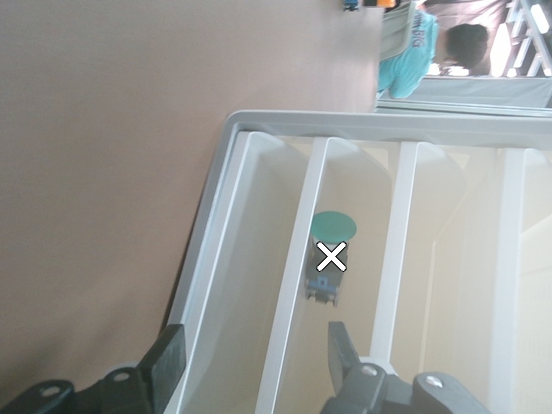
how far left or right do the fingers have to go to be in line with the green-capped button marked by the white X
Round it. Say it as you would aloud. Right five centimetres.
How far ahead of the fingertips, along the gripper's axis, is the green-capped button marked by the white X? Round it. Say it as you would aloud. Eleven centimetres.
